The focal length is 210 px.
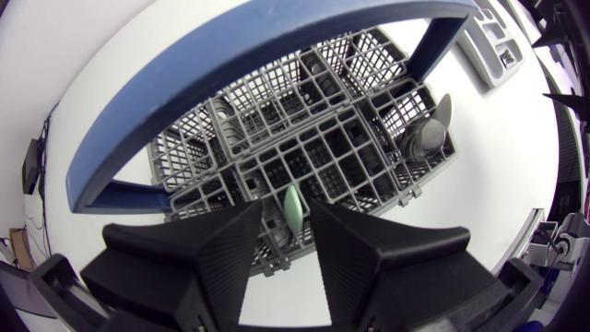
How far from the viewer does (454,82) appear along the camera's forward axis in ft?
0.814

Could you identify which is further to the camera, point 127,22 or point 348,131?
point 127,22

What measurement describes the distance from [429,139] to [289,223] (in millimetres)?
99

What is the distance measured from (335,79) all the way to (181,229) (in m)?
0.129

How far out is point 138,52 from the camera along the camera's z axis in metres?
0.319

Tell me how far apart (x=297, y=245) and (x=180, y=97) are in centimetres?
11.6

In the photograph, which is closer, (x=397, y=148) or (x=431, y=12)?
(x=431, y=12)

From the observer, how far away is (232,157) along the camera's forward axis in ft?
0.433

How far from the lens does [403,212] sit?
22.7cm

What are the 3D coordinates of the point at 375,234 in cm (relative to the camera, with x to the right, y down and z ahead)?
(2.5, 2.4, 5.2)

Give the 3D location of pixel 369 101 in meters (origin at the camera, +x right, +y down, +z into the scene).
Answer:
(0.056, -0.033, 0.131)

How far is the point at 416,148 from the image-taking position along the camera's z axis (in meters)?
0.119

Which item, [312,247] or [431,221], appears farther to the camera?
[431,221]

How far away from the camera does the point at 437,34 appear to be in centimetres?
8.3

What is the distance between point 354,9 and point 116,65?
512mm

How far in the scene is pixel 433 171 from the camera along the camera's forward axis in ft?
0.392

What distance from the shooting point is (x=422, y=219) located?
0.728 feet
